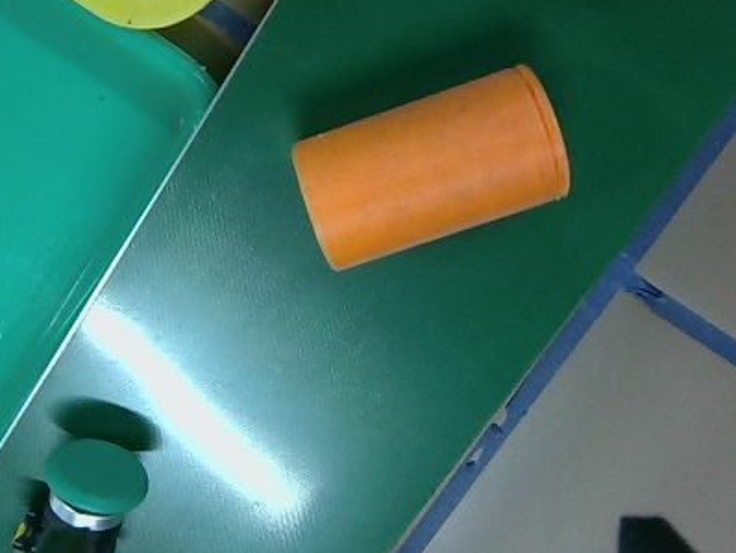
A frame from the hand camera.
Q: Suppose a calibration error shifted a marker from the plain orange cylinder @ (x=441, y=165) to the green button @ (x=95, y=476). In which direction is the shift, left or right?
A: Left.
Q: If I put my fingers on the right side of the plain orange cylinder @ (x=441, y=165), from the camera's view, are they between the plain orange cylinder @ (x=441, y=165) and the green button @ (x=95, y=476)?
A: No.
